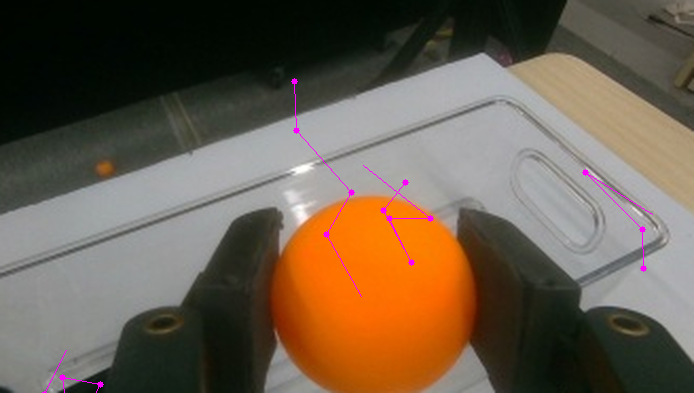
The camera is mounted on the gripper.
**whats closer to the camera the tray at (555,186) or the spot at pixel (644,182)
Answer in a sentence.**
Checking the tray at (555,186) against the spot at pixel (644,182), the one with less depth is the tray at (555,186).

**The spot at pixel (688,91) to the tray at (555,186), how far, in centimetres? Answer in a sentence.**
The actual distance between the spot at pixel (688,91) and the tray at (555,186) is close to 159 cm.

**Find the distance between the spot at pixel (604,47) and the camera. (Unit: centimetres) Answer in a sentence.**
The spot at pixel (604,47) appears at a camera distance of 163 cm.

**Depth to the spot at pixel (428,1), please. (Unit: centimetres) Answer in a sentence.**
The z-distance from the camera to the spot at pixel (428,1) is 141 cm.

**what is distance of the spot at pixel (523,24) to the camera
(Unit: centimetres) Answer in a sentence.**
The camera's distance to the spot at pixel (523,24) comes out to 128 cm.

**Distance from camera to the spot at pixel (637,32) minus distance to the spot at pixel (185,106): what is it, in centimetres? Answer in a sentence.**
Depth-wise, the spot at pixel (637,32) exceeds the spot at pixel (185,106) by 36 cm.

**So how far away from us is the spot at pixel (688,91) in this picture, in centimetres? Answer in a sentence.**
Along the camera's viewing axis, the spot at pixel (688,91) is 147 cm out.

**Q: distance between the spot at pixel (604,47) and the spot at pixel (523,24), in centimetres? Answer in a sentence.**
The distance from the spot at pixel (604,47) to the spot at pixel (523,24) is 54 cm.

